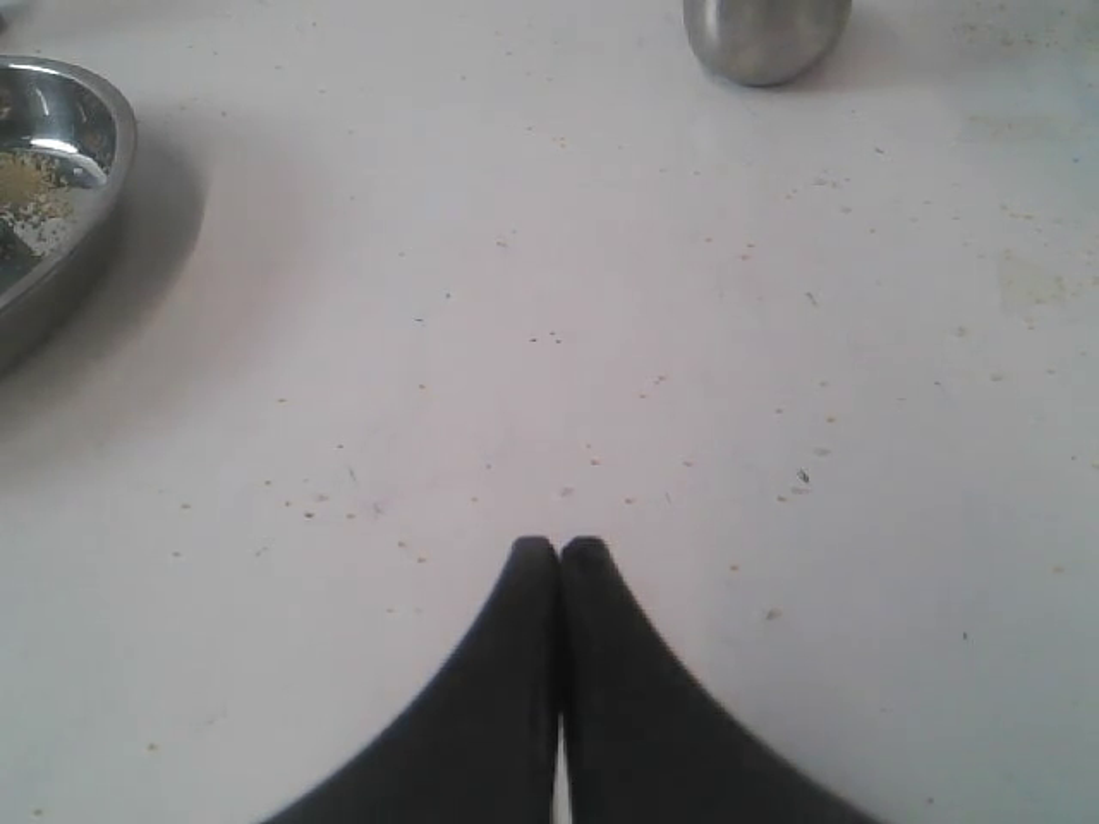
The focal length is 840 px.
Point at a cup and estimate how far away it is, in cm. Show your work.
Pixel: (765, 35)
Opposite edges: (689, 43), (835, 43)
Size in the image = 835 - 689 = 146 px
Real size ~ 5.8 cm
Distance from the camera = focal length * real size / size in the image = 840 * 5.8 / 146 = 33.4 cm
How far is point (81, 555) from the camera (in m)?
0.23
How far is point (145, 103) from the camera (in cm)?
40.2
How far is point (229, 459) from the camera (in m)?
0.25
